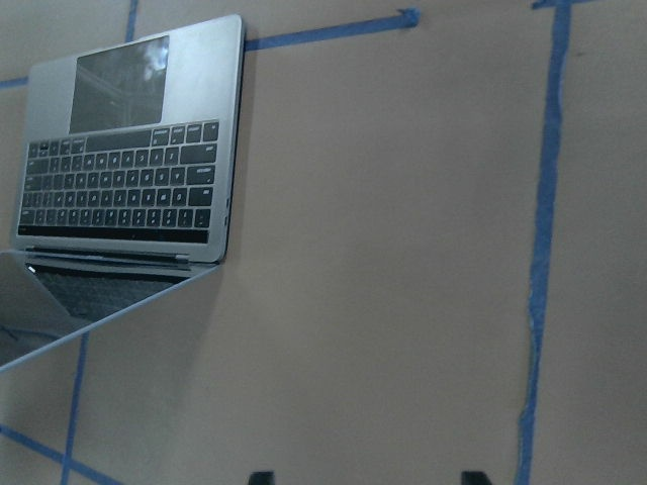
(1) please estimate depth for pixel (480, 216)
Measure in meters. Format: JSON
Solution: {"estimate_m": 0.292}
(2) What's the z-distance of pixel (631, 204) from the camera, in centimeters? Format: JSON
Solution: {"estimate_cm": 25.5}
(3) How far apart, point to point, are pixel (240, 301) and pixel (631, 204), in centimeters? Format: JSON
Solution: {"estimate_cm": 27.1}
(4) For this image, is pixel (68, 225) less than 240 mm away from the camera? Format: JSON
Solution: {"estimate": false}
